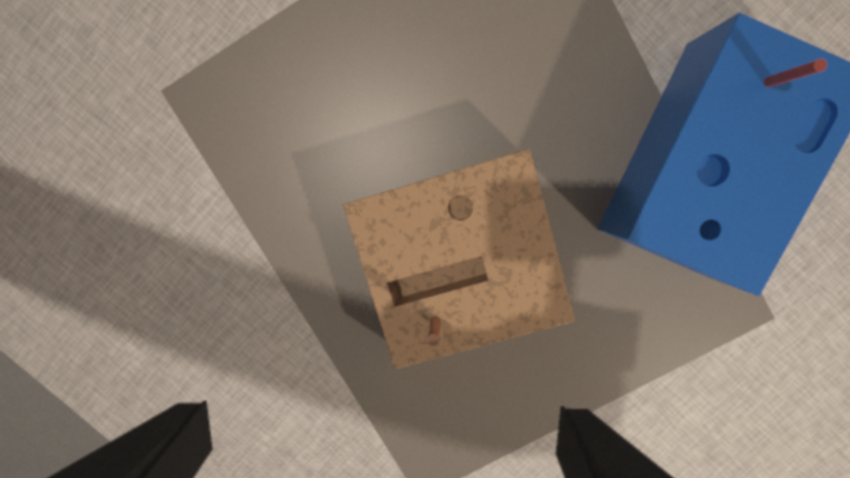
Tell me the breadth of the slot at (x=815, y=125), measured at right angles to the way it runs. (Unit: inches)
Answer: 0.6
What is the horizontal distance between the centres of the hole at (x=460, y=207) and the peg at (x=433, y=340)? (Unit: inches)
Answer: 2.6
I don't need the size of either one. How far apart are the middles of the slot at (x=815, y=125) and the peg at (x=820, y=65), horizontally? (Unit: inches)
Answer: 1.3
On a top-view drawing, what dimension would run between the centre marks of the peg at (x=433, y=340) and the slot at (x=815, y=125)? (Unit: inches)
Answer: 8.5
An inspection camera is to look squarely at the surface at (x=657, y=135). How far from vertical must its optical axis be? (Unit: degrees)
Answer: 90
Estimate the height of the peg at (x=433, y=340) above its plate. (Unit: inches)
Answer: 1.3
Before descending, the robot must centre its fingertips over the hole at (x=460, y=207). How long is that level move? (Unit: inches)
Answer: 2.0
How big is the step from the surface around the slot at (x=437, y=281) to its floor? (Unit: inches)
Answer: 0.9
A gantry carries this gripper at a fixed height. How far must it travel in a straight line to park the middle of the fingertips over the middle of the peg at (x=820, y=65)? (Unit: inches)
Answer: 7.9
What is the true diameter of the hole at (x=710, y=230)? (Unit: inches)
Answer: 0.4
